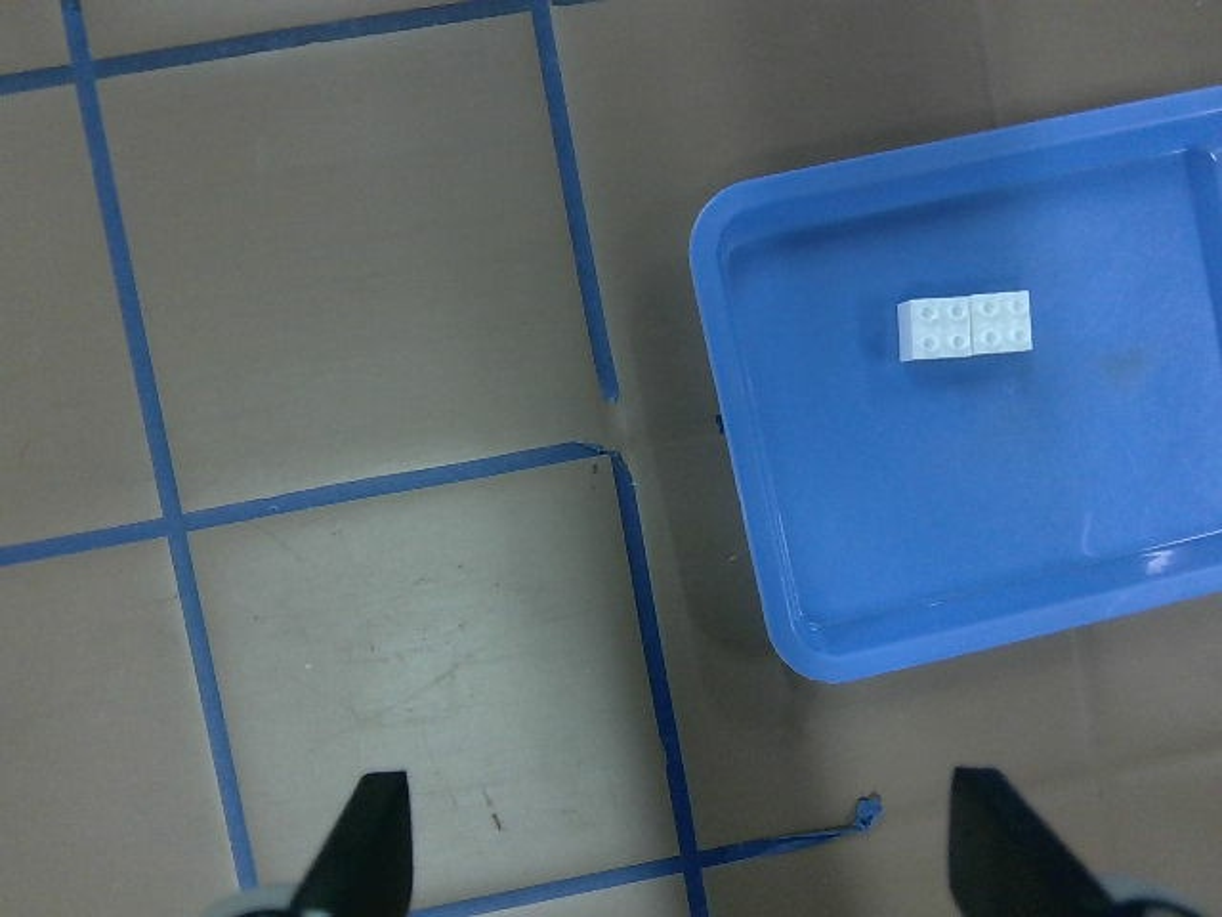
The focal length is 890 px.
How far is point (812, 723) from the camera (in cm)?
49.9
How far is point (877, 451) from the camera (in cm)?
49.3
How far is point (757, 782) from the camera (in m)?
0.50
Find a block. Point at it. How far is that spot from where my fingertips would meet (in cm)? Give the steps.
Where the fingertips would meet: at (684, 780), depth ≈ 16.0 cm
Block: at (936, 325), depth ≈ 47.1 cm
Ahead = object depth - fingertip depth = 47.1 - 16.0 = 31.1 cm
Right of the fingertips ≈ 15.8 cm
Down from the fingertips ≈ -13.0 cm
Total distance = √(ahead² + right² + down²) = √(31.1² + 15.8² + (-13.0)²) = 37.2 cm
